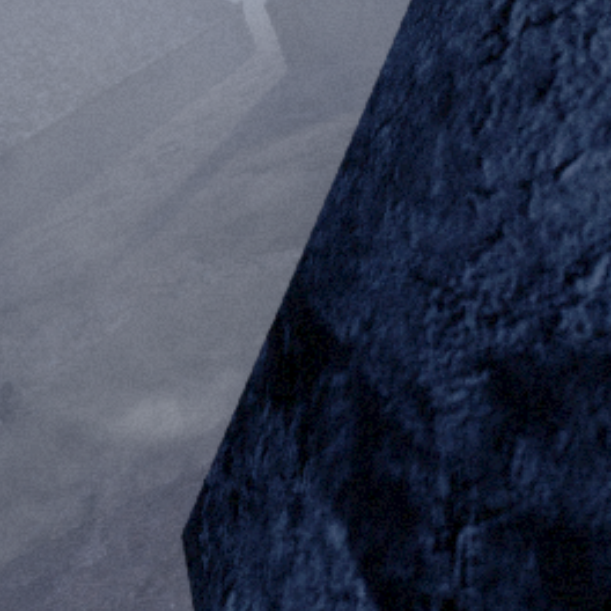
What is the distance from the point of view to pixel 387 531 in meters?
0.61

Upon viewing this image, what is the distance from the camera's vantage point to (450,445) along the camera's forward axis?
0.58 meters

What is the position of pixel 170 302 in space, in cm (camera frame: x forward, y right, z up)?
(1645, -305, 3)

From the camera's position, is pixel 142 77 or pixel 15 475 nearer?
pixel 15 475

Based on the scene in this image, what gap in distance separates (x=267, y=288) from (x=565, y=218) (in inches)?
570

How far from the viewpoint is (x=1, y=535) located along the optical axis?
34.4ft

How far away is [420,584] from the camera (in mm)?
552

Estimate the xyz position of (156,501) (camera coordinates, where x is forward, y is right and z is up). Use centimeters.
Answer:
(983, -206, -270)

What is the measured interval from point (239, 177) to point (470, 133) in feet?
77.5

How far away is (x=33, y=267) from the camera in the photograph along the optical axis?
24385 millimetres

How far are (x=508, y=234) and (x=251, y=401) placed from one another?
1.70 feet

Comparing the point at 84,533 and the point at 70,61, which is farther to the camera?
the point at 70,61

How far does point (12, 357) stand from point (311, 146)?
446 inches

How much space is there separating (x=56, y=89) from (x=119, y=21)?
31.8 ft

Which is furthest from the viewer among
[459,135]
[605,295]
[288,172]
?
[288,172]

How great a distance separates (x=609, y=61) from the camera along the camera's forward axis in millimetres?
562

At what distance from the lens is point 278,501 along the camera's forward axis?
2.73 feet

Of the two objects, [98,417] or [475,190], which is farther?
[98,417]

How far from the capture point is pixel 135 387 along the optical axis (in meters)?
13.2

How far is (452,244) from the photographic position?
674mm

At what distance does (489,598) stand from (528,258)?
0.25m

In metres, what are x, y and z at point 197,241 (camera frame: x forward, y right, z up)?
(19.60, -2.88, 1.61)

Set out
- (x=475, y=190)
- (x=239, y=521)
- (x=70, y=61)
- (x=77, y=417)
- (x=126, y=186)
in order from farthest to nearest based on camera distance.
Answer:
(x=70, y=61)
(x=126, y=186)
(x=77, y=417)
(x=239, y=521)
(x=475, y=190)
